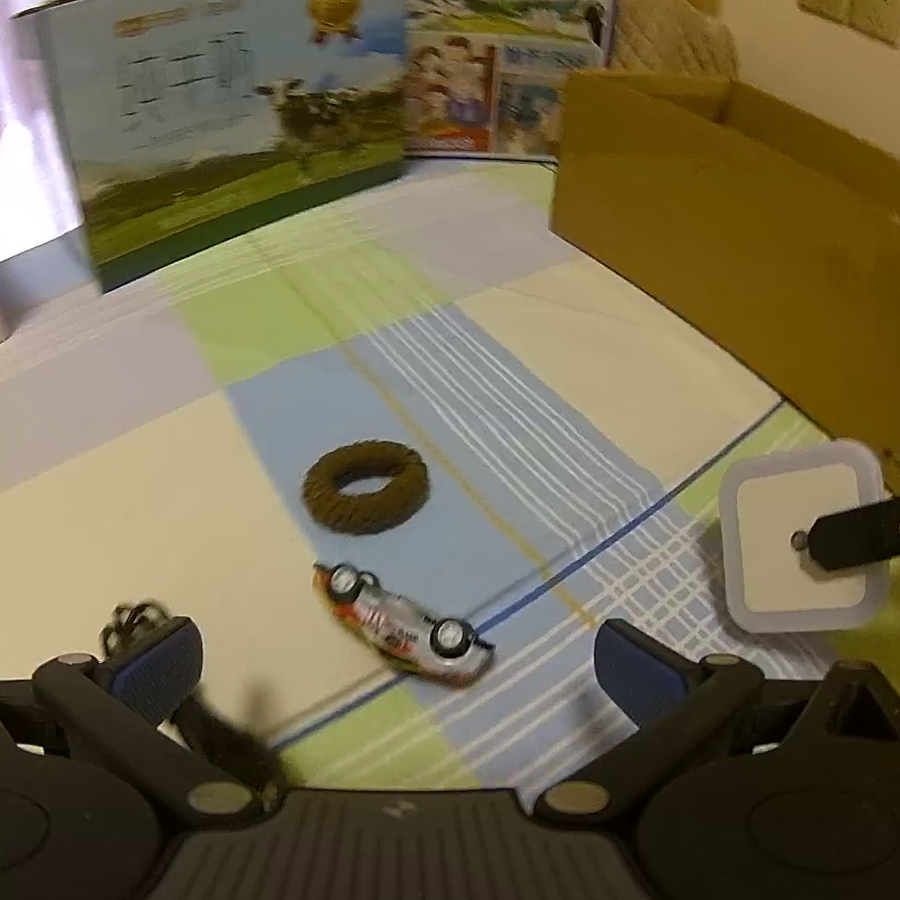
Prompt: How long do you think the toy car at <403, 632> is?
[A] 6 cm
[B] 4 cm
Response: A

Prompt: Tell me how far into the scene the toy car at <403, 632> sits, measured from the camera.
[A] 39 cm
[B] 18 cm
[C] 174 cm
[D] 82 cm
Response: B

